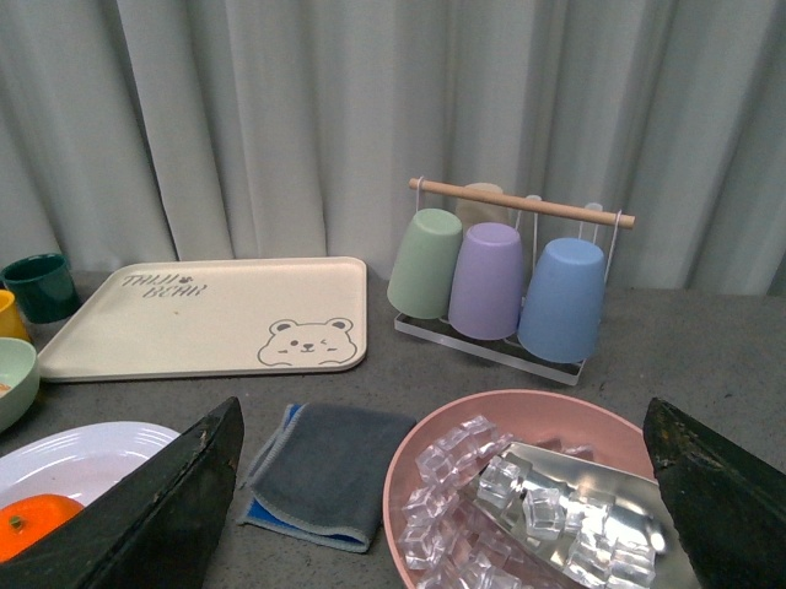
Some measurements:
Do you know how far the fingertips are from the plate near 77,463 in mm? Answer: 439
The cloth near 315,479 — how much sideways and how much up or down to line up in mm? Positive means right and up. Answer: [-75, -269]
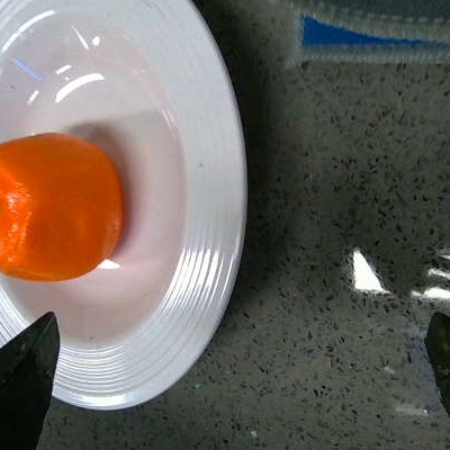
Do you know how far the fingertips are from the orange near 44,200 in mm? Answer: 118
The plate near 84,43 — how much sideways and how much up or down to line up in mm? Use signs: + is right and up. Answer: [-63, 37]
